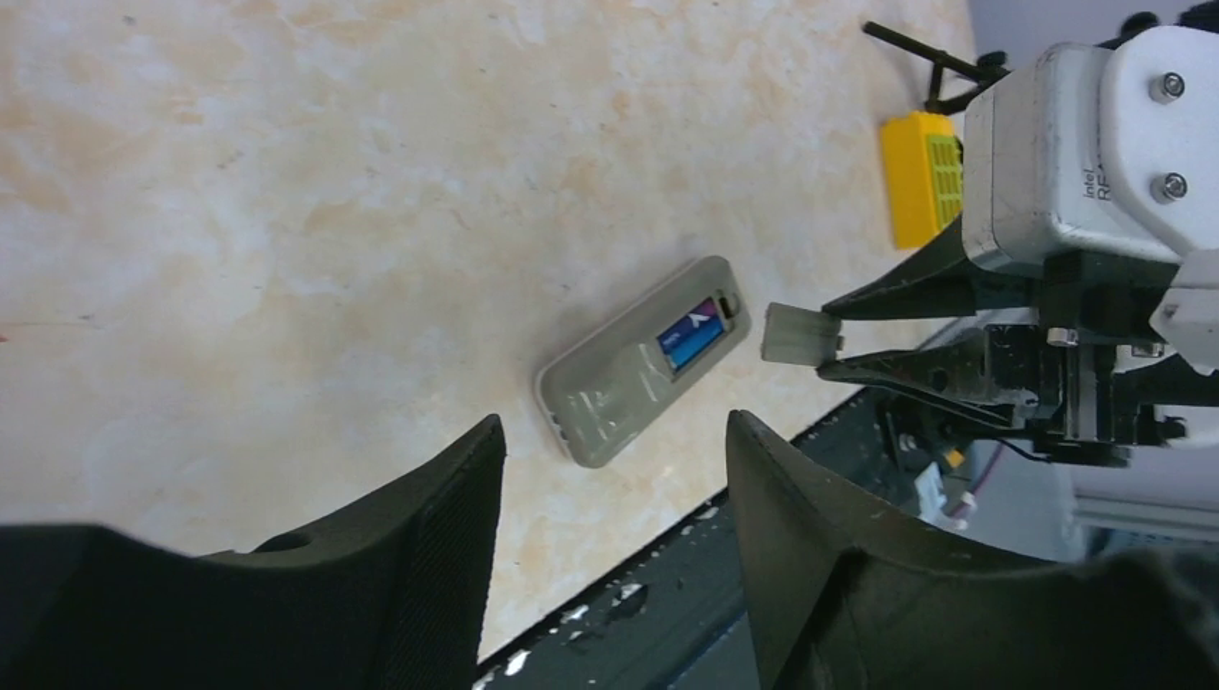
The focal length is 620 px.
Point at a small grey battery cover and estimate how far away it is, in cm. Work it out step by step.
Location: (620, 377)
Opposite edges: (618, 318), (677, 396)
Size in the image = √((677 − 618)² + (396 − 318)²) = 98 px
True size ≈ 4.7 cm
Distance from the camera = focal length × true size ÷ size in the image = 620 × 4.7 ÷ 98 = 29.7 cm
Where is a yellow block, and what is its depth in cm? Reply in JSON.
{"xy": [920, 154], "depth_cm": 46.3}
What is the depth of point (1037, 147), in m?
0.12
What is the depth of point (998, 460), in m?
0.59
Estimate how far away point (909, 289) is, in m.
0.23
